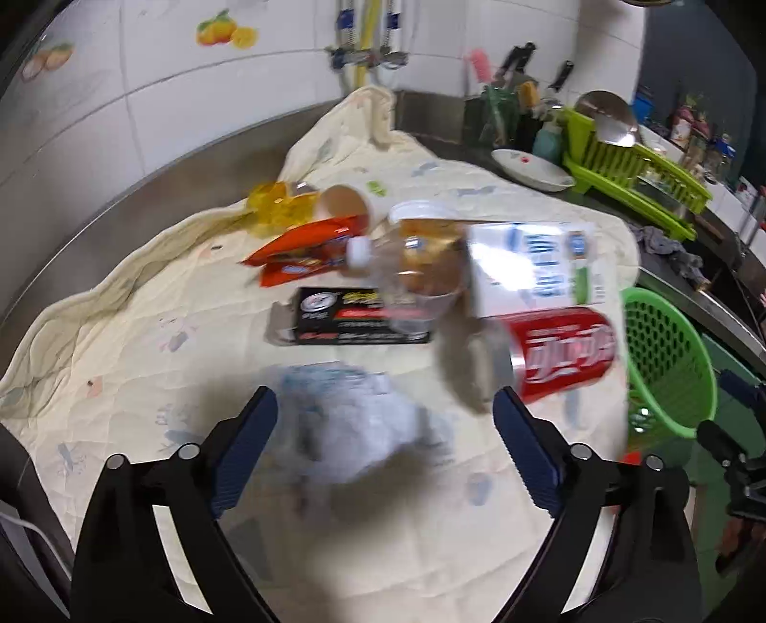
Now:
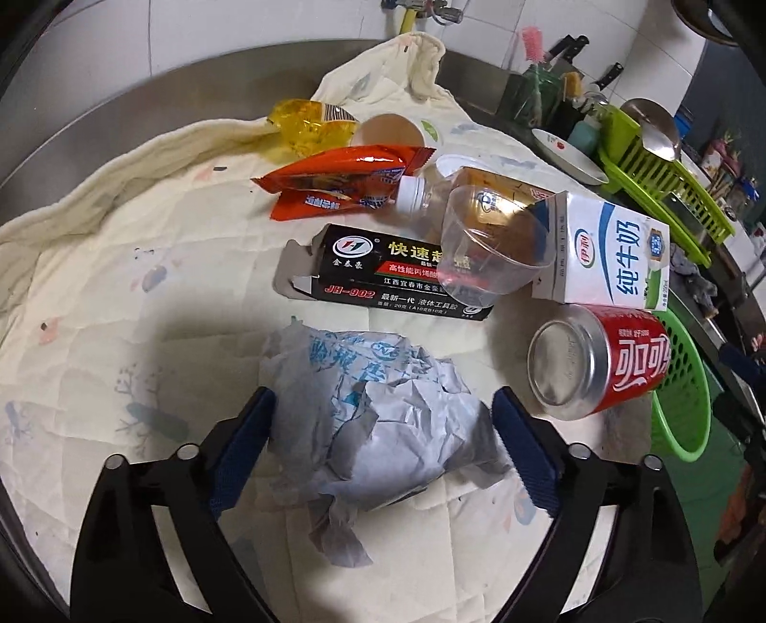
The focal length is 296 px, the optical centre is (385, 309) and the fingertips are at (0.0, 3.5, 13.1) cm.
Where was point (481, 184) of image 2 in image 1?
[410, 233]
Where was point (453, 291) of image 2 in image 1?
[394, 324]
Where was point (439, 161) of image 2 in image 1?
[392, 211]
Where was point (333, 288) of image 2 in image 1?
[306, 335]
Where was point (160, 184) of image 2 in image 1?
[170, 265]
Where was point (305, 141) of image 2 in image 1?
[279, 217]
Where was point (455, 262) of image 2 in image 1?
[394, 301]
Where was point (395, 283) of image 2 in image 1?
[351, 325]
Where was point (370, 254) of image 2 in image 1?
[333, 305]
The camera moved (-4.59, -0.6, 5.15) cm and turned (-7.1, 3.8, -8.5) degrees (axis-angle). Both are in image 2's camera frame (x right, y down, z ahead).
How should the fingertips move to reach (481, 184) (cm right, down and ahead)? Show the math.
Same point in image 1: (410, 233)
Lens distortion: too large to triangulate
Depth by eye ≈ 17.5 cm
Right of the camera ≈ 6.3 cm
Down from the camera ≈ -8.2 cm
Offset = (right, down, depth) - fingertips = (6.3, -8.2, 17.5) - (0.0, 3.5, 13.1) = (6.3, -11.7, 4.4) cm
If I closed now, would that point be between the fingertips? no
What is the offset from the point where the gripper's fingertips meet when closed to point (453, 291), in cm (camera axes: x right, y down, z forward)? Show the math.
Same point in image 1: (394, 324)
Lens distortion: small
Without the rotation = (394, 324) rotated by (7.1, -3.8, 8.5) degrees = (375, 287)
Shift in x = 375 - 453 = -78 px
Pixels from centre = 375 - 385 = -10 px
Depth = (focal length * move right - pixels from centre * move ahead) / shift = (296 * (-4.59) - (-10) * 5.15) / (-78) = (-1358.64 - (-51.5)) / (-78) = -1307.14 / (-78) = 16.8 cm
Right of the camera = (x - centre x) * depth / focal length = (453 - 385) * 16.8 / 296 = 3.9 cm
Down from the camera = (y - centre y) * depth / focal length = (291 - 309) * 16.8 / 296 = -1.0 cm
Offset = (right, down, depth) - fingertips = (3.9, -1.0, 16.8) - (0.0, 3.5, 13.1) = (3.9, -4.5, 3.7) cm
If I closed now, would that point be between the fingertips? no
